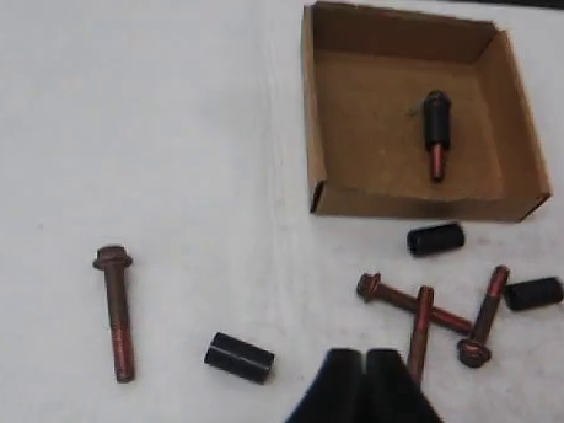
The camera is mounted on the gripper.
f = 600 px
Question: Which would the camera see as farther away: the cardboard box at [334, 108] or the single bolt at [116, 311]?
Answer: the cardboard box

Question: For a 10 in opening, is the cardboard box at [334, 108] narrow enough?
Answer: yes

